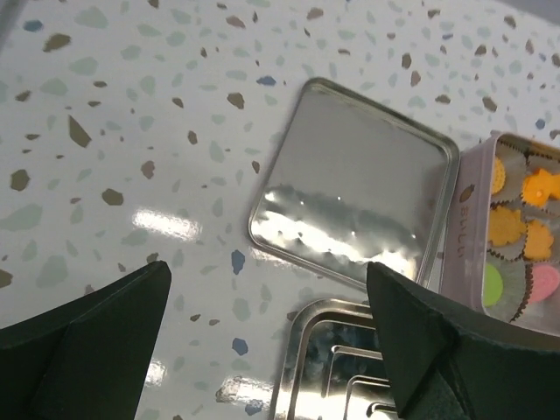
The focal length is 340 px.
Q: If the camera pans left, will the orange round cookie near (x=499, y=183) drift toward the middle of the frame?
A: No
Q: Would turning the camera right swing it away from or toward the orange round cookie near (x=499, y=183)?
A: Toward
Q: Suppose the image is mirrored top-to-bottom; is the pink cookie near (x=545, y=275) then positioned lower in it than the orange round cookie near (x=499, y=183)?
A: No
